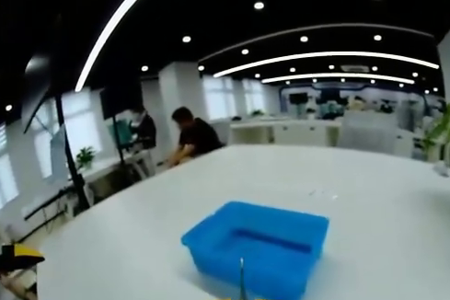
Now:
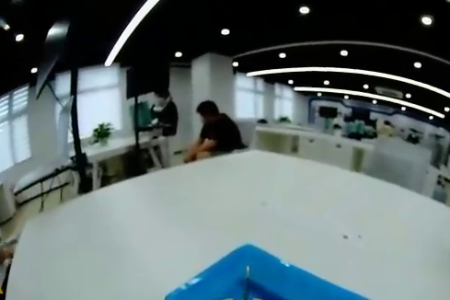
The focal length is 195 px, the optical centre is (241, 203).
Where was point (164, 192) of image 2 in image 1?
[160, 191]
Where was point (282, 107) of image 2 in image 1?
[254, 101]
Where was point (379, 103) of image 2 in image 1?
[347, 80]
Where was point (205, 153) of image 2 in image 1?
[186, 157]
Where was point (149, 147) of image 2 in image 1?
[133, 162]
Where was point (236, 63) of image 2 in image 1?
[201, 67]
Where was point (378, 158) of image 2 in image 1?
[349, 131]
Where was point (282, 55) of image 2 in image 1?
[245, 51]
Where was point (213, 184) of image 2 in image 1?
[200, 177]
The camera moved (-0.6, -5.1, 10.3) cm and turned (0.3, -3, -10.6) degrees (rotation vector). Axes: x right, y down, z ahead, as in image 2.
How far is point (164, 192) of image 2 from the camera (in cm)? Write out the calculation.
Same point in image 1: (160, 191)
Lens distortion: too large to triangulate
Depth ~ 51.9 cm
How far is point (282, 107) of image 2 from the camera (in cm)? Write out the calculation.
Same point in image 1: (254, 101)
Lens distortion: too large to triangulate
Depth ~ 507.5 cm
